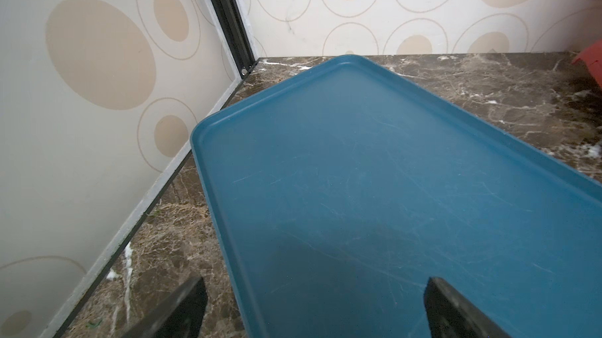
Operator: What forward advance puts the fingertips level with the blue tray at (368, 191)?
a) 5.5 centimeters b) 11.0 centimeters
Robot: b
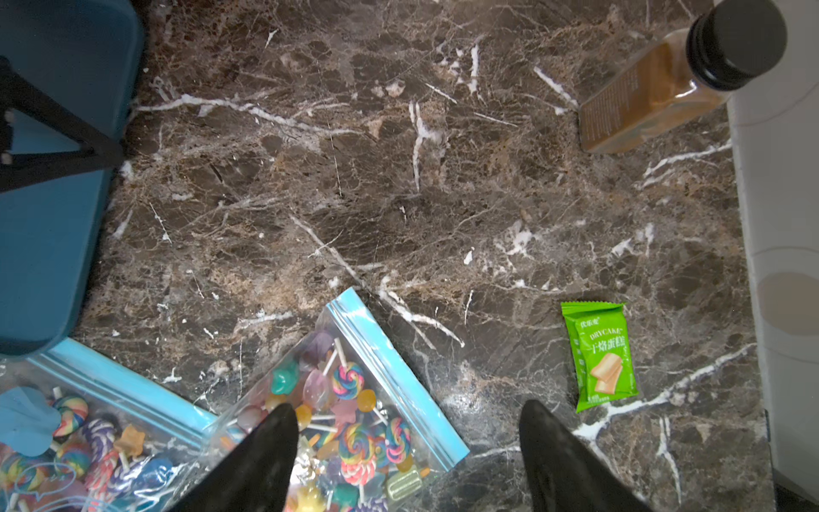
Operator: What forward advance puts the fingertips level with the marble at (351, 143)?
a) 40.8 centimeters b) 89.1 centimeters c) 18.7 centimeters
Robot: c
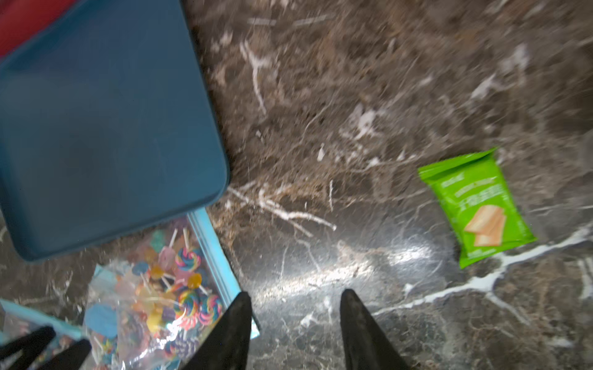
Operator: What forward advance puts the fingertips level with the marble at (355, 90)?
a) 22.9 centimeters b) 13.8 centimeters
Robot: b
